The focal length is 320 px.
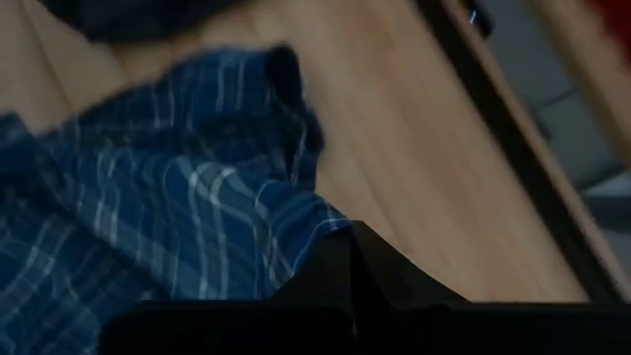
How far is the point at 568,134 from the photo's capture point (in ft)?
0.962

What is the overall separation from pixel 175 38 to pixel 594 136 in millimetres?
431

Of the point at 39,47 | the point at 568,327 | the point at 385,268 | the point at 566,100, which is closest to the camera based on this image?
the point at 568,327

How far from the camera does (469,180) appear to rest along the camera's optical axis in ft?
1.033

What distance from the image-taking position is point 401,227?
0.319 m

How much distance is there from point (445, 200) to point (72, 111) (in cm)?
42.5

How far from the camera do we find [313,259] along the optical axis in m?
0.076

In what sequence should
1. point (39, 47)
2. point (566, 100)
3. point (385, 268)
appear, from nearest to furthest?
1. point (385, 268)
2. point (566, 100)
3. point (39, 47)

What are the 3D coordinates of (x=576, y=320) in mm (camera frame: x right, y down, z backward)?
(29, 16, -35)

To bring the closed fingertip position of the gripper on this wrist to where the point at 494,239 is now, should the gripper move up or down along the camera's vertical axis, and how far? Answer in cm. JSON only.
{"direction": "down", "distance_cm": 4.0}

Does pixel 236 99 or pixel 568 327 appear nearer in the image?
pixel 568 327

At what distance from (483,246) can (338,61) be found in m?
0.237

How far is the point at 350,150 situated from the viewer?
33.1cm

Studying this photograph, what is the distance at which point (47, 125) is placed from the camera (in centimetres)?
36.8

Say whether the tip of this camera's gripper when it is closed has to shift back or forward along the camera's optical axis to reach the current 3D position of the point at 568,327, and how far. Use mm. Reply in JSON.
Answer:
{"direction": "back", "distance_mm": 74}

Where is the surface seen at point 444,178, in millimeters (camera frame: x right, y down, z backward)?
(127, 0, -318)

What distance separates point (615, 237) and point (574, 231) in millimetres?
32

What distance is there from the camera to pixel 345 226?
0.101 m

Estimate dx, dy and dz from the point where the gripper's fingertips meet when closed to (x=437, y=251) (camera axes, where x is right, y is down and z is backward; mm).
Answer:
(108, 53, -204)

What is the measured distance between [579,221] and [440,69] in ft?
0.636

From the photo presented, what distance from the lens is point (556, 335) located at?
3.6cm

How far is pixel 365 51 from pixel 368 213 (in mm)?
170

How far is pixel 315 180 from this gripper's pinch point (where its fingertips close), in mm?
219

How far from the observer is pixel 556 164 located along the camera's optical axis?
29.6 centimetres

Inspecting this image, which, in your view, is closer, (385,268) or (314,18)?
(385,268)

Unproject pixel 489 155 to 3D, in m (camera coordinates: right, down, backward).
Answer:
(0.171, -0.023, -0.314)
